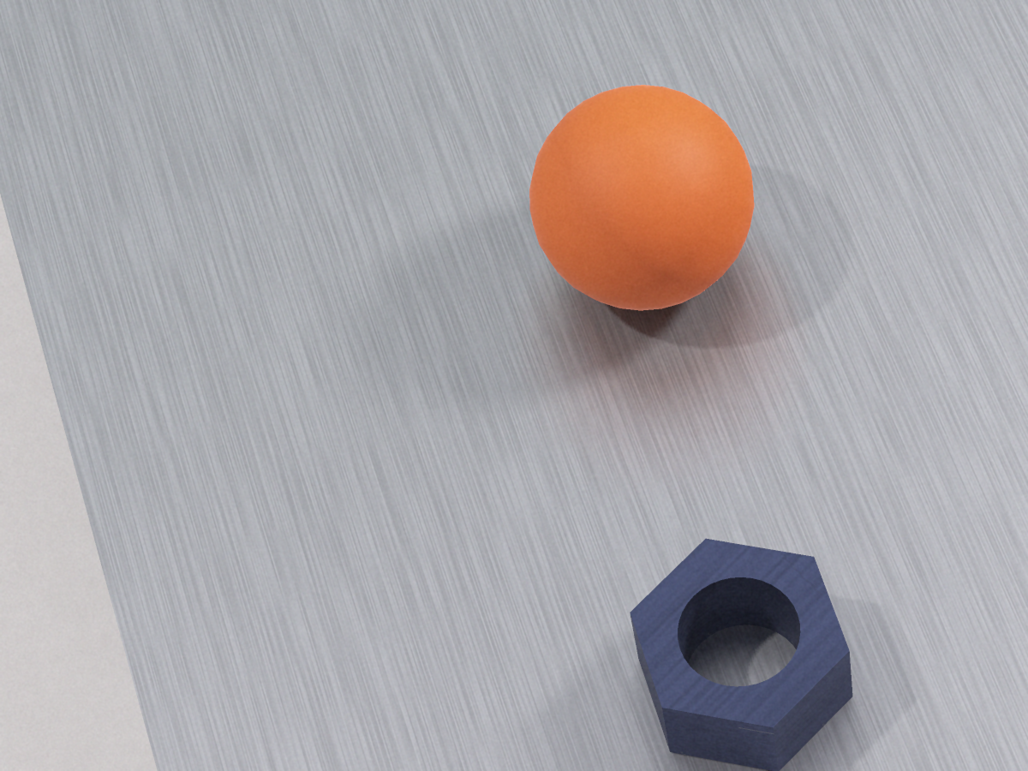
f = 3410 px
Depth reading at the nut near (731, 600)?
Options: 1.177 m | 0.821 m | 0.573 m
0.573 m
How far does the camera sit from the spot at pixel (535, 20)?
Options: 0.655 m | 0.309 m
0.655 m
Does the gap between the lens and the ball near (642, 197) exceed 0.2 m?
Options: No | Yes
Yes
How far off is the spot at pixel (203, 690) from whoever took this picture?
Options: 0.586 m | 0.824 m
0.586 m
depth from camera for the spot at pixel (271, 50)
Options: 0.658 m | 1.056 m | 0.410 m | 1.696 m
0.658 m
